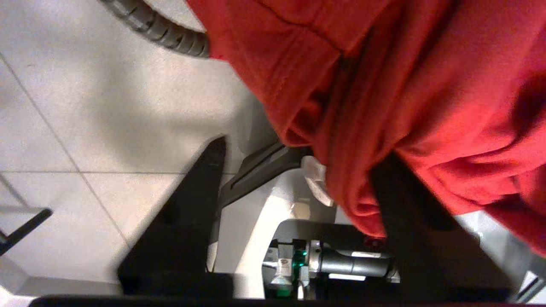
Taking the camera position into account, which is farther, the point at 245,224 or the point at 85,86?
the point at 85,86

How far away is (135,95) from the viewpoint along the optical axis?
1.931 ft

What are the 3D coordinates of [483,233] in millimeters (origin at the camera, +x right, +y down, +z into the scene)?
(276, 102, 354)

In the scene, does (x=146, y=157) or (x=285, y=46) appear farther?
(x=146, y=157)

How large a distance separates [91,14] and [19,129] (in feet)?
1.32

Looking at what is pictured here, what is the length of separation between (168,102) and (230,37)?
515mm

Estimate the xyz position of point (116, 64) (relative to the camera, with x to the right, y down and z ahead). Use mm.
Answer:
(-308, -181, 551)

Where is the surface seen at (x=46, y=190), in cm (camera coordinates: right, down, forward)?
(-67.3, 10.6, 82.5)

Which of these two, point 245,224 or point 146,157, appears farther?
point 146,157

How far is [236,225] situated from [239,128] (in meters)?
0.25

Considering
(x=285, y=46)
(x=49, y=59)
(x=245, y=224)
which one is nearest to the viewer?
(x=285, y=46)

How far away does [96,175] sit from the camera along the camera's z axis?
0.76m

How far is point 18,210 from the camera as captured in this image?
90.7 cm

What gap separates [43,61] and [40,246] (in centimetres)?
81.8

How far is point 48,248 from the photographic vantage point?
1.03 metres

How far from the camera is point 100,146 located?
689 millimetres

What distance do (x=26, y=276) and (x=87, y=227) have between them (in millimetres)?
610

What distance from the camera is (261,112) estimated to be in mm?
575

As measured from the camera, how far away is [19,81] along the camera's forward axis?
59.8 cm

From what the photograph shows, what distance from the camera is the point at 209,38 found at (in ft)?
0.42

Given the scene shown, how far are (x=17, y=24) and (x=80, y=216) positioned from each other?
58.4cm

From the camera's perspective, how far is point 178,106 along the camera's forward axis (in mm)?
593

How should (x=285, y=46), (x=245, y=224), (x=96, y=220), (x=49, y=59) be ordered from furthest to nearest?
(x=96, y=220) > (x=49, y=59) > (x=245, y=224) > (x=285, y=46)
